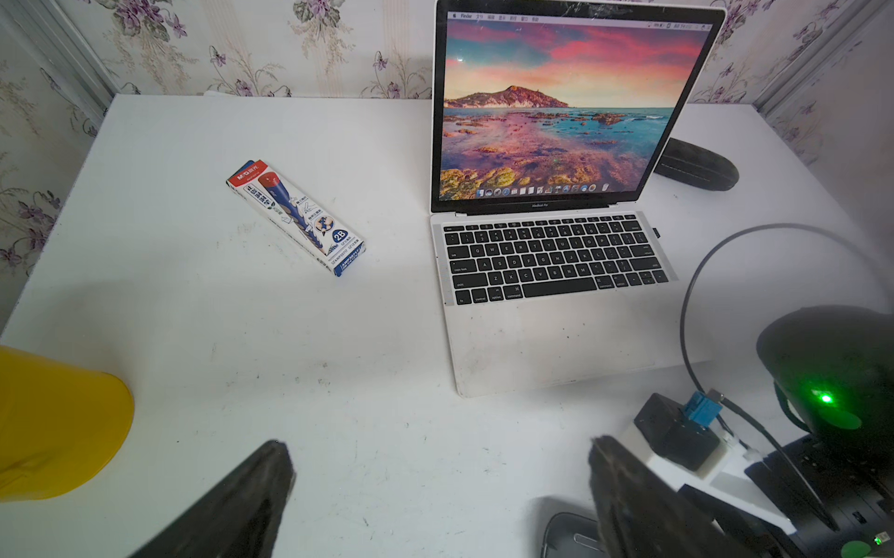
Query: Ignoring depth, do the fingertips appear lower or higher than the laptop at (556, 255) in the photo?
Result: In the photo, the fingertips appear lower than the laptop at (556, 255).
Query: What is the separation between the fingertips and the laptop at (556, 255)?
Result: Distance is 34.1 cm.
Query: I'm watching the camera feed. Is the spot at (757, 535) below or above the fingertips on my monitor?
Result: The spot at (757, 535) appears below the fingertips in the image.
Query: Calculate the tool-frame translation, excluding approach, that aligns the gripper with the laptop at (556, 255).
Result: You'd move 14.5 cm right and 7.1 cm down.
